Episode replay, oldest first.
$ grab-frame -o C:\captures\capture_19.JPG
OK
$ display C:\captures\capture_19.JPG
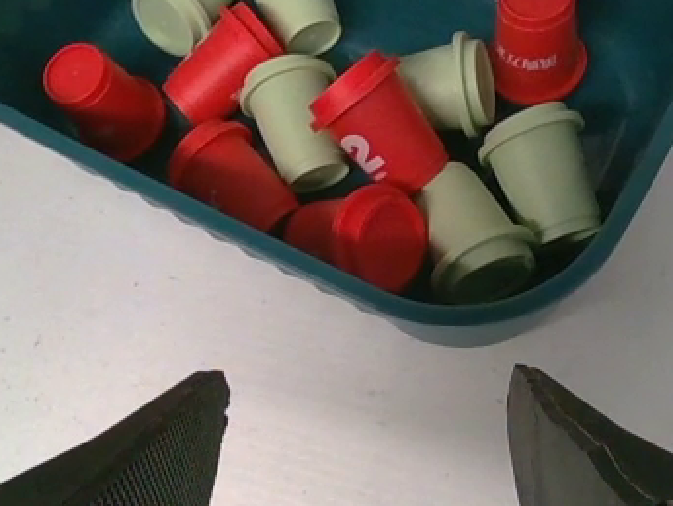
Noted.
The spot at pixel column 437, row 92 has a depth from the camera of 265 mm.
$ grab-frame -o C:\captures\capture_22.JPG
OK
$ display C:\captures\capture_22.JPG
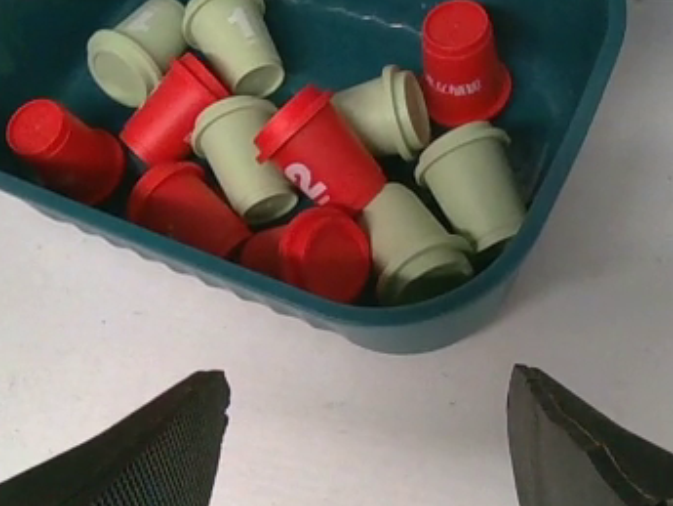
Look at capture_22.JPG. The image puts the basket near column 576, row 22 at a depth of 280 mm.
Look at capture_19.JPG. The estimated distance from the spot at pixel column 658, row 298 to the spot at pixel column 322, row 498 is 132 mm.
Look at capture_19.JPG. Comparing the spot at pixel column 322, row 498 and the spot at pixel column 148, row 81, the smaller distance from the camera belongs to the spot at pixel column 322, row 498.
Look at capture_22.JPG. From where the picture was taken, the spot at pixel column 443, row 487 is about 254 mm away.
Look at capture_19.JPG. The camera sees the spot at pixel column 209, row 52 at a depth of 292 mm.
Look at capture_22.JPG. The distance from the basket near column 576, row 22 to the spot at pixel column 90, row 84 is 215 mm.
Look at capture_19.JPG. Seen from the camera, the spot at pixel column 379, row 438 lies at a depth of 254 mm.
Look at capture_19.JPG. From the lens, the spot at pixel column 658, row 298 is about 255 mm away.
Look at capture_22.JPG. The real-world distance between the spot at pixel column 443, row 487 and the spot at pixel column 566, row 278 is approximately 88 mm.
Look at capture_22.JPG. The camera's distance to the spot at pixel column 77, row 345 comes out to 307 mm.
